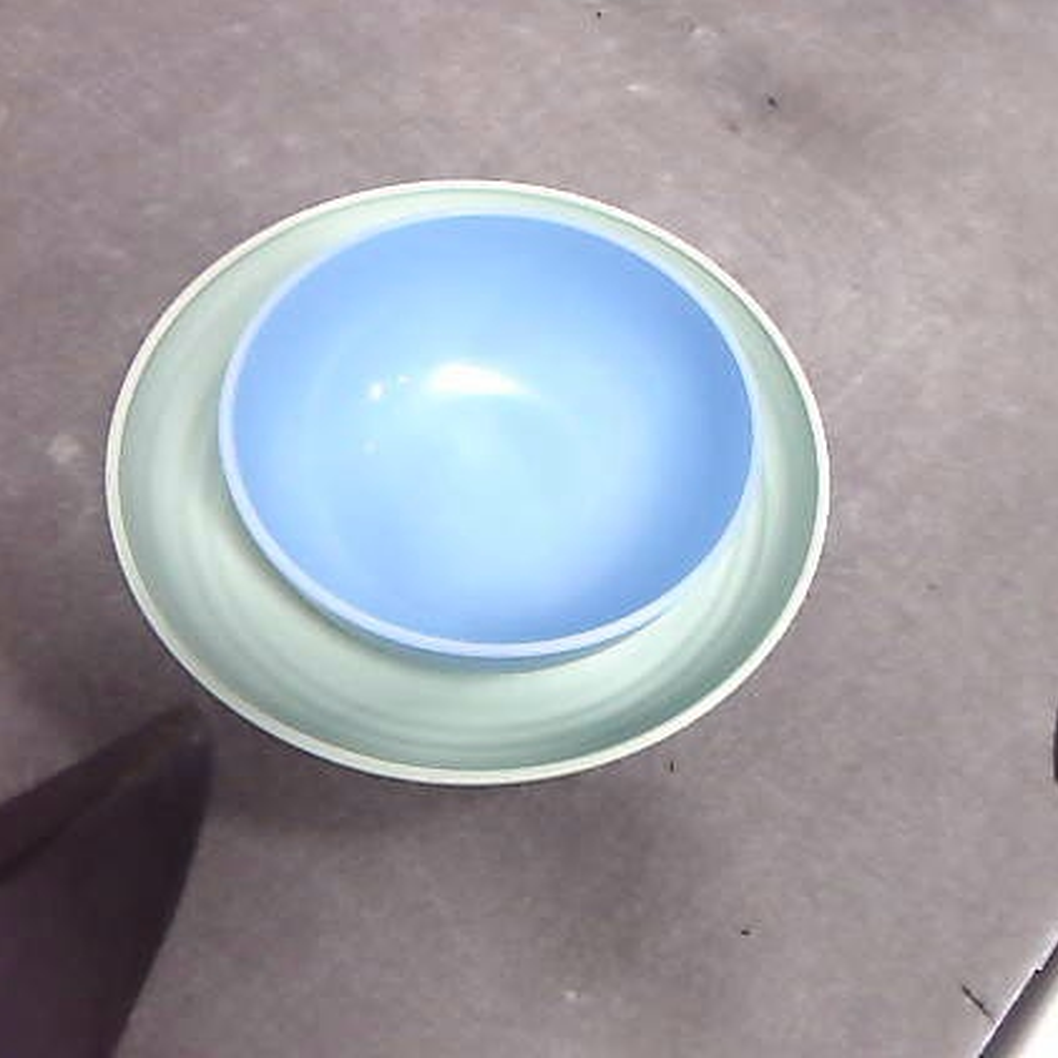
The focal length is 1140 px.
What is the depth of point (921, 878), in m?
0.299
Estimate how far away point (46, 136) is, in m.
0.393
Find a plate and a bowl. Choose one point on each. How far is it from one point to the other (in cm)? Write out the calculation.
Plate: at (247, 634), depth ≈ 25.6 cm
Bowl: at (488, 425), depth ≈ 34.0 cm
Gap in the image plane ≈ 6.5 cm
Depth gap = 34.0 - 25.6 = 8.4 cm
Straight-line distance = √(gap in the image plane² + depth gap²) = √(6.5² + 8.4²) = 10.6 cm
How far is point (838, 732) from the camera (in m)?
0.318
